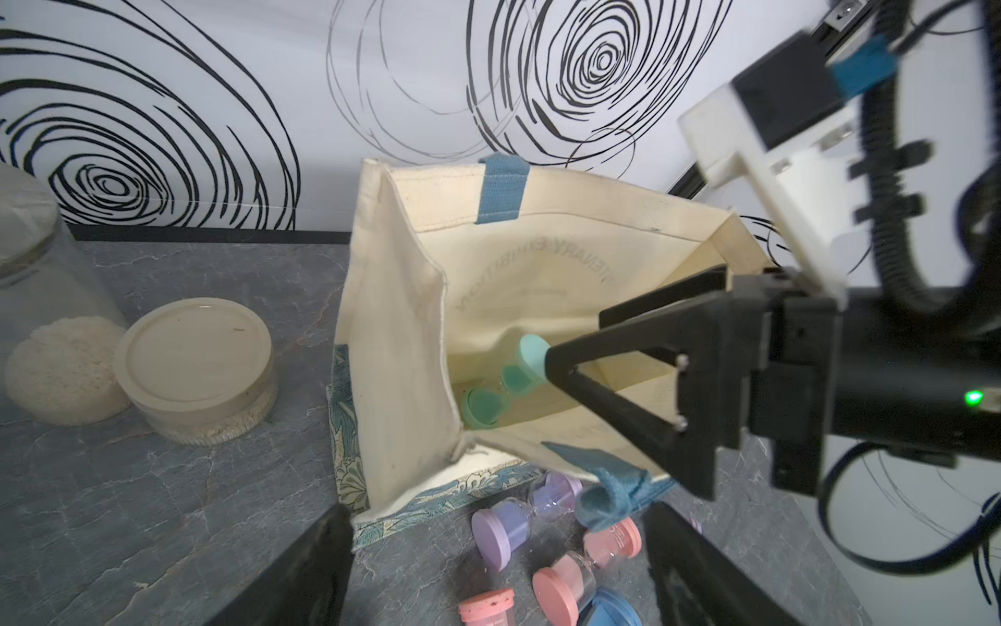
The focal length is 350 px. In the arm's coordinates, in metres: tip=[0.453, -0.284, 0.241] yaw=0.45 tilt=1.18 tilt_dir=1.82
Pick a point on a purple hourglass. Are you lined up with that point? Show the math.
Purple hourglass: pixel (504, 528)
Where the gripper would land if lowered straight down: (364, 574)
Gap right in the picture ~ 0.096 m
Gap up in the picture ~ 0.028 m
Picture right, in the arm's axes = (cos(yaw), sin(yaw)) = (cos(0.45), sin(0.45)) = (0.900, 0.435)
Picture up, in the arm's axes = (-sin(yaw), cos(yaw)) = (-0.435, 0.900)
Move = gap right * picture right + gap up * picture up = 0.096 * (0.900, 0.435) + 0.028 * (-0.435, 0.900) = (0.074, 0.067) m
Goal = tip + move = (0.453, -0.284) + (0.074, 0.067) = (0.527, -0.217) m
Distance to move = sqrt(0.074**2 + 0.067**2) = 0.100 m
Lined up (within 0.02 m)? 0.100 >= 0.02, so no
